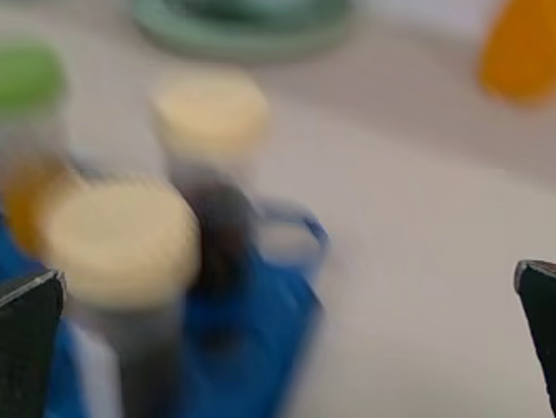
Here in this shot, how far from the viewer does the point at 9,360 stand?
7.5 centimetres

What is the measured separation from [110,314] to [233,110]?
77 mm

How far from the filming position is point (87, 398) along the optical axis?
0.581 ft

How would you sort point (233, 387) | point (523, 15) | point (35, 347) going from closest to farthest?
point (35, 347), point (233, 387), point (523, 15)

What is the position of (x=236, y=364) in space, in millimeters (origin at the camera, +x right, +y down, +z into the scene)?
(-14, 51, 212)

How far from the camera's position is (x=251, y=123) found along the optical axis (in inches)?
7.61

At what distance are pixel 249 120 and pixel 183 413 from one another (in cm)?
8.8

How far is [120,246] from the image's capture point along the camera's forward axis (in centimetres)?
14.1

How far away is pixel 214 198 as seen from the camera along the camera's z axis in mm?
211

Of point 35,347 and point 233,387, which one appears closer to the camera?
point 35,347

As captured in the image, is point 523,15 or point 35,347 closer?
point 35,347

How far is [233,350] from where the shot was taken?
21.7cm

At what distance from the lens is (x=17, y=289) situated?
0.270ft

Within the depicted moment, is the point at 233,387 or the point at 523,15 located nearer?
the point at 233,387

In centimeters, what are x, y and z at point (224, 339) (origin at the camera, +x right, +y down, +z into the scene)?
(-1.8, 4.5, 22.1)

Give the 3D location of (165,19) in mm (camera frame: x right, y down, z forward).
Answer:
(-92, -154, 537)

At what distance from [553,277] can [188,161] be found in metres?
0.132

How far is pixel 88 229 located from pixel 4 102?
8.3 centimetres

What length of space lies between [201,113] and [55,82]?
0.052 m

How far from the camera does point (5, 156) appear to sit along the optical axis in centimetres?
22.0

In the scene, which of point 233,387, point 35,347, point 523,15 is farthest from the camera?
point 523,15

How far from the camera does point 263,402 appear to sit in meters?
0.204

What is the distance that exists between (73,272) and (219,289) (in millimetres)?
91
